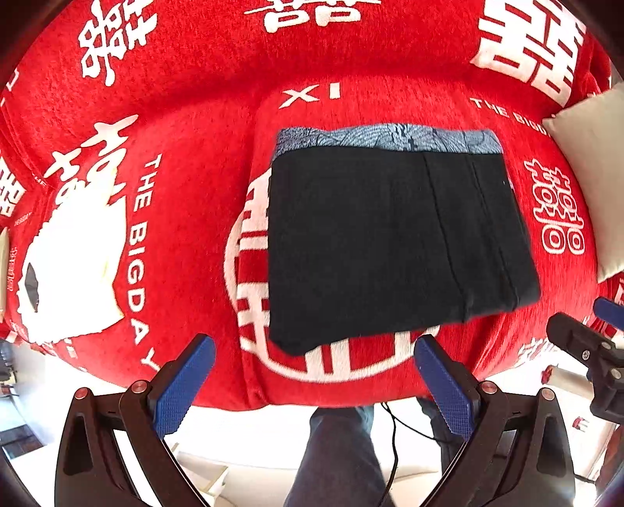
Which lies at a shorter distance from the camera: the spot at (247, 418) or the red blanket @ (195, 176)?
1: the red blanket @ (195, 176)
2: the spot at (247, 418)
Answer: 1
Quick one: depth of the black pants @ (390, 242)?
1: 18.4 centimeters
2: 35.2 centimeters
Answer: 1
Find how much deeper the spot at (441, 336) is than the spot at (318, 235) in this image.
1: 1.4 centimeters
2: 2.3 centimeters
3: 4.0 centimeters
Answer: 3
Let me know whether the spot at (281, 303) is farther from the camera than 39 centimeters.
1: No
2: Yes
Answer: 1
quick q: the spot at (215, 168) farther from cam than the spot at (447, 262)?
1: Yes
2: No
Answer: 1
